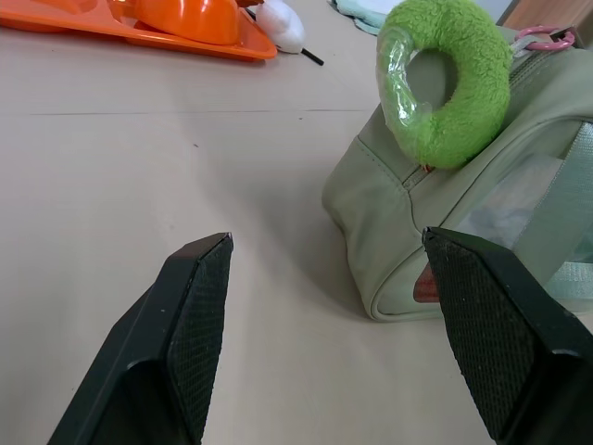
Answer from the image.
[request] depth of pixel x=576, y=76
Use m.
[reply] approximately 0.152m
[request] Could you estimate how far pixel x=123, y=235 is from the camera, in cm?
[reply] approximately 19.3cm
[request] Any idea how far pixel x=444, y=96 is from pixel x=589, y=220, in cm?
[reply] approximately 8.9cm
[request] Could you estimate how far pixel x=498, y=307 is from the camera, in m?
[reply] approximately 0.067m
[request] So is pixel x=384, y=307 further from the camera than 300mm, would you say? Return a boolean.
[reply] false
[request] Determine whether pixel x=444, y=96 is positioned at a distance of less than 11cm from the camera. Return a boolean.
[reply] false
